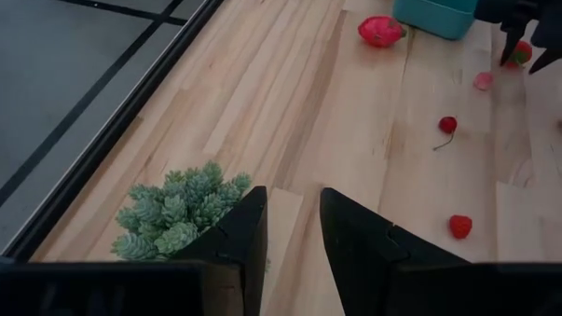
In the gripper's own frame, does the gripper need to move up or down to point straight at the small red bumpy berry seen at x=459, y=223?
It's down.

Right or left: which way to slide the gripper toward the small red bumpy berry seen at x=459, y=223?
Hmm, right.

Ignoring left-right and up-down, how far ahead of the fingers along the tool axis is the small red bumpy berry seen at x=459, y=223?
About 20.7 centimetres along the axis.

